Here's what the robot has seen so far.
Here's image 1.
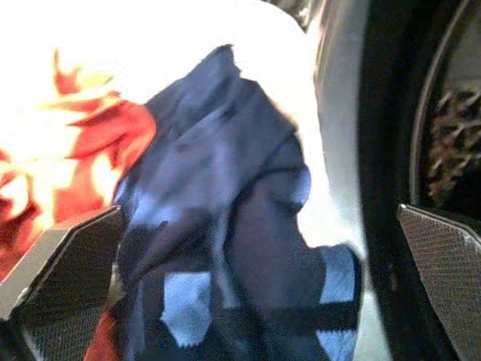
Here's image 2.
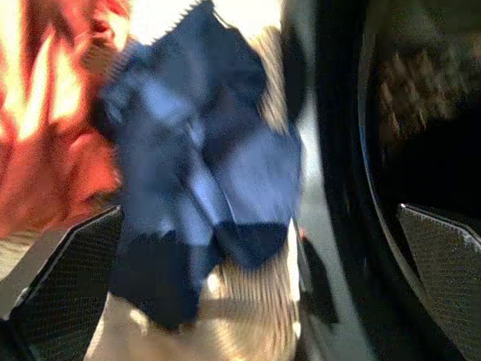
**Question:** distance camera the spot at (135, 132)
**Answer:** Approx. 20.4 cm.

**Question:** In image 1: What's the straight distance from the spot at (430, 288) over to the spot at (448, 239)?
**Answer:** Approx. 1.8 cm.

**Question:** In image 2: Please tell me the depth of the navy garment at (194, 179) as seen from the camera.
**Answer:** Approx. 20.1 cm.

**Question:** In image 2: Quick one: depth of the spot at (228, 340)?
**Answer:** Approx. 21.1 cm.

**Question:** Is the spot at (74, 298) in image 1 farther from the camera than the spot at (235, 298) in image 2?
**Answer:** Nope.

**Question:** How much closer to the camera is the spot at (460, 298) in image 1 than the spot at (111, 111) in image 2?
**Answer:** 13.4 cm.

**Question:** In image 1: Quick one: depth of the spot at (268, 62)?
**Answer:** Approx. 23.0 cm.

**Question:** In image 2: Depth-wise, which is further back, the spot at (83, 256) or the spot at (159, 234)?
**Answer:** The spot at (159, 234).

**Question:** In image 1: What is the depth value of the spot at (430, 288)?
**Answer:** Approx. 8.8 cm.

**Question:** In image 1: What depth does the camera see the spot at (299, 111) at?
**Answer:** Approx. 22.0 cm.

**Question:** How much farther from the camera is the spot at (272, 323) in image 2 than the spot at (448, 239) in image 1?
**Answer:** 13.0 cm.

